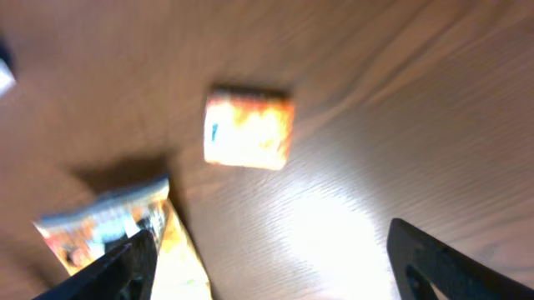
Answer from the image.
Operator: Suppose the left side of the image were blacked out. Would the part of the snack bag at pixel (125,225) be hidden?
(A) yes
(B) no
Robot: A
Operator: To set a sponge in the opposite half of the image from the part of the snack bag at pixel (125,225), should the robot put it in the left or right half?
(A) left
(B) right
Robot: B
